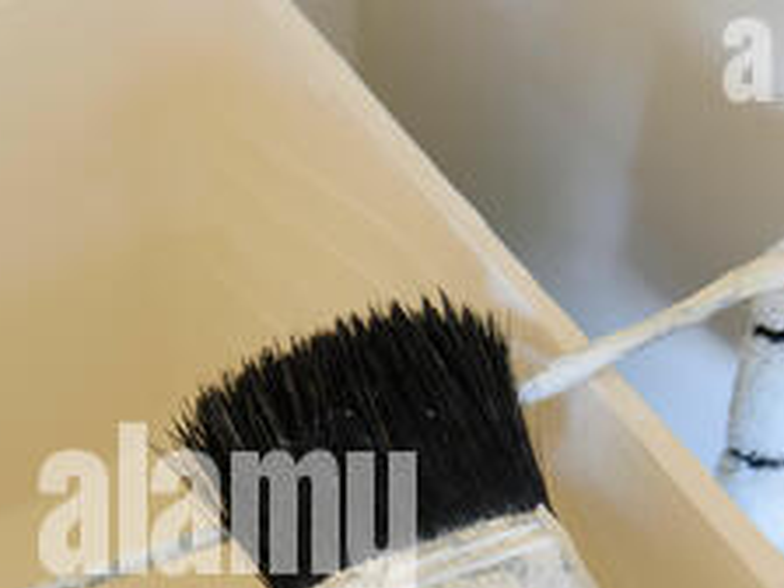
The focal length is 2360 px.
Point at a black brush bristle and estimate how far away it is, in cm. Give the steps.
Position in the image: (379, 414)
Edges: (180, 446), (519, 407)
Size in pixels = √((519 − 180)² + (446 − 407)²) = 341 px
Real size ≈ 11.0 cm
Depth = focal length × real size ÷ size in pixels = 2360 × 11.0 ÷ 341 = 76.1 cm
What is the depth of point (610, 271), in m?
0.96
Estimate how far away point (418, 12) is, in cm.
102.0
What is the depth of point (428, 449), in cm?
74.1
